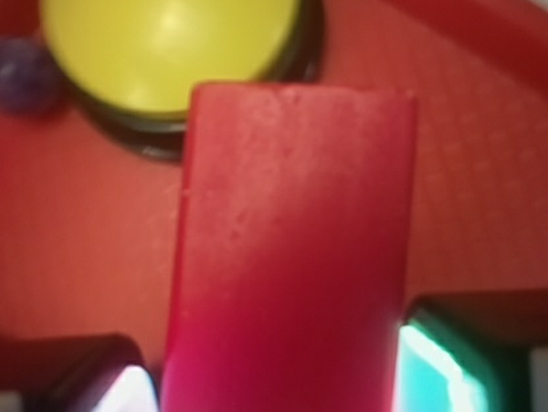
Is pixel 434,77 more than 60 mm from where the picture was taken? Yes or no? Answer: yes
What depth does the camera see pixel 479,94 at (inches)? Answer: Depth: 5.6 in.
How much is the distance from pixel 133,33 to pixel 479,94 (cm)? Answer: About 11.0 cm apart.
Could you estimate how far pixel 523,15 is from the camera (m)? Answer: About 0.133 m.
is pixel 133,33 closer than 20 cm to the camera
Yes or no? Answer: yes
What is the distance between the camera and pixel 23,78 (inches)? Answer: 5.1 in or so.
